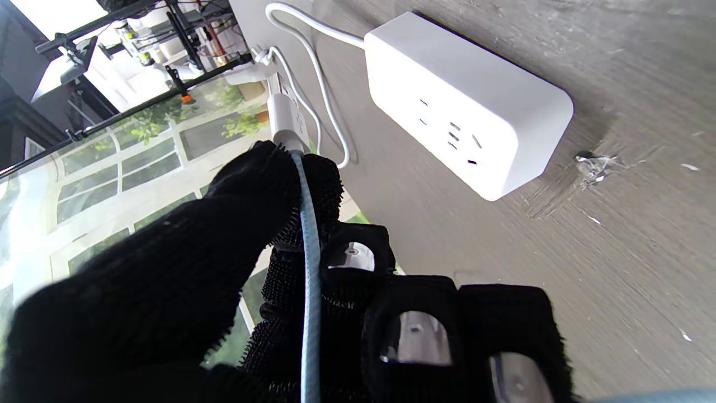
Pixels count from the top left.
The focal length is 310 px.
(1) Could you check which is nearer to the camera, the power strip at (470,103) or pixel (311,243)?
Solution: pixel (311,243)
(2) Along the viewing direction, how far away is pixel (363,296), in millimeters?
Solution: 82 mm
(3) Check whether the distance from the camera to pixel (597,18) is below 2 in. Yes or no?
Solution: no
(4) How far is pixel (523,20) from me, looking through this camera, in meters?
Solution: 0.120 m
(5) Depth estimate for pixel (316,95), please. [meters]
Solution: 0.469 m
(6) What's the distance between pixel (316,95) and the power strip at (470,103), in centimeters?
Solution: 38.2 cm
